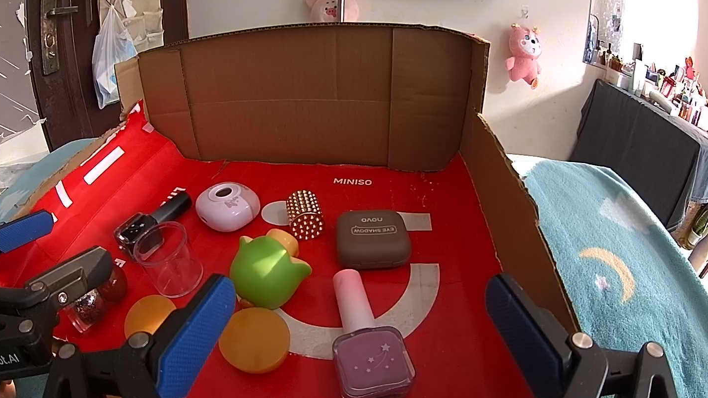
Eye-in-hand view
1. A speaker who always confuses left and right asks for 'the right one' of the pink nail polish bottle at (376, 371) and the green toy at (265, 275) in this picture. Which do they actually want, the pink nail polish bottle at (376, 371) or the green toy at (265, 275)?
The green toy.
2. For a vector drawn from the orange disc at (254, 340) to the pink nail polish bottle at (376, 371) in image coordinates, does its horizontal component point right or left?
Right.
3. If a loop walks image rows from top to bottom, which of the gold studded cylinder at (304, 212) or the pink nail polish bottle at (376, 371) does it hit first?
The gold studded cylinder.
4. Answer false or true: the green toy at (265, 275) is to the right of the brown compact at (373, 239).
False.
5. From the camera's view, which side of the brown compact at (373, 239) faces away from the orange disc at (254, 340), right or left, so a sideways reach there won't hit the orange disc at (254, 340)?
Right.
